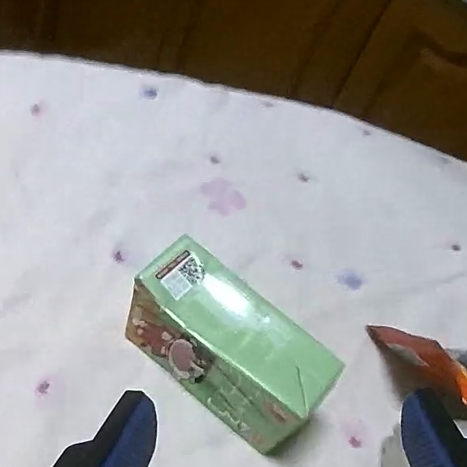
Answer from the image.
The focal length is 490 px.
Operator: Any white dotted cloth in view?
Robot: Yes.
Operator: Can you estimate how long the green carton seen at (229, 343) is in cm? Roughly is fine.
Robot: 9 centimetres.
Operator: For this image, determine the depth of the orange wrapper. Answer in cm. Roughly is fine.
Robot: 22 centimetres.
